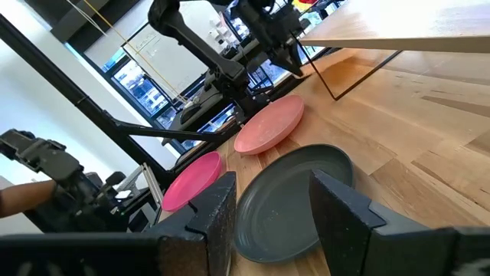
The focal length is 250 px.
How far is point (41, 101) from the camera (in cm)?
241.1
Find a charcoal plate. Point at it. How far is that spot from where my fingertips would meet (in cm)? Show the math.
Where the fingertips would meet: pixel (273, 181), depth ≈ 10.9 cm
Charcoal plate: pixel (287, 202), depth ≈ 36.5 cm
Forward = object depth - fingertip depth = 36.5 - 10.9 = 25.6 cm
Right of the fingertips ≈ 4.5 cm
Down from the fingertips ≈ 7.5 cm
Total distance = sqrt(forward^2 + right^2 + down^2) = sqrt(25.6^2 + 4.5^2 + 7.5^2) = 27.1 cm
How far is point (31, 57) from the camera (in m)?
0.601
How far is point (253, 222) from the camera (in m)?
0.375
